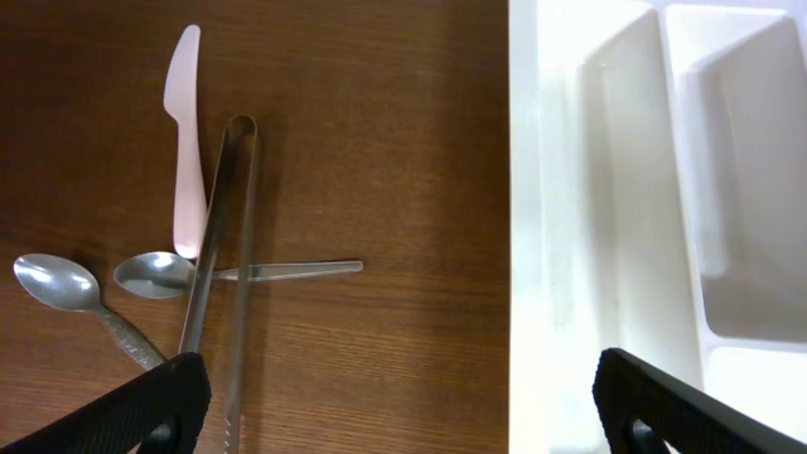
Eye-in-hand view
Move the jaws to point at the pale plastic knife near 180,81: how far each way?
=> 0.157 metres to the left; 0.039 metres up.
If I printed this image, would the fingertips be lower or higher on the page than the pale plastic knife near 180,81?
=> Lower.
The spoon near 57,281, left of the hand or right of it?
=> Left.
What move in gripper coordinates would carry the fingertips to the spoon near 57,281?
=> 0.196 metres to the left; 0.055 metres down; 0.120 metres forward.
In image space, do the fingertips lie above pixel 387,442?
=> Yes.
